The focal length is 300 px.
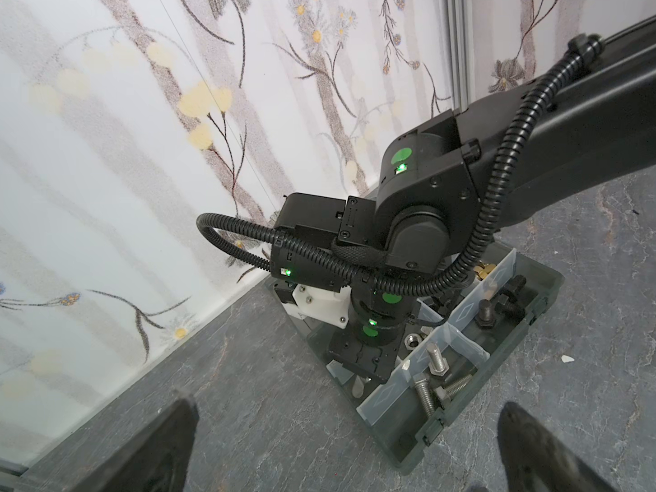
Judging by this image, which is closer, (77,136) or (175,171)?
(77,136)

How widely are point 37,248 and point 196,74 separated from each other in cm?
33.8

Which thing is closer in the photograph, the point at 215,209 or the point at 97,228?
the point at 97,228

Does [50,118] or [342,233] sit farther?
[50,118]

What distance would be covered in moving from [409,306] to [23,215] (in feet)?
1.76

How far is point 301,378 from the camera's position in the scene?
456 millimetres

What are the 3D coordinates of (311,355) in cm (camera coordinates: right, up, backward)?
(-2.3, -16.0, -47.7)

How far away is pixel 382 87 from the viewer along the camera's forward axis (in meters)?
0.70

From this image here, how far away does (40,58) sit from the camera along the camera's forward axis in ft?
1.31

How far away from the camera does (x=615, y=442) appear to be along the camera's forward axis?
0.933 feet

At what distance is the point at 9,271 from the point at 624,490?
0.77 meters

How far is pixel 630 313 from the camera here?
352mm

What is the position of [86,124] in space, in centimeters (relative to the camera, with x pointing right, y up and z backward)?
(-34.1, 16.2, -44.8)

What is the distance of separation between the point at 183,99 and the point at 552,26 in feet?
2.39

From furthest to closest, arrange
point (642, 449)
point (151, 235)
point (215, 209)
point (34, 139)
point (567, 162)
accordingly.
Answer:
point (215, 209) > point (151, 235) > point (34, 139) > point (642, 449) > point (567, 162)

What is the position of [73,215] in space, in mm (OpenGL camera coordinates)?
(-379, 43, -477)

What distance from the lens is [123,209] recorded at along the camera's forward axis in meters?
0.51

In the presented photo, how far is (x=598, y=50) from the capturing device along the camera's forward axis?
125mm

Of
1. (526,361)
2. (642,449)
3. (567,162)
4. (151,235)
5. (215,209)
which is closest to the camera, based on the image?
(567,162)

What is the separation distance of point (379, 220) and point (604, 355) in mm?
353

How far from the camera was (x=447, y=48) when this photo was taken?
763 mm

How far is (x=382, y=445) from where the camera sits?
35.2 cm

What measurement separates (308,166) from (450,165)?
0.54 meters
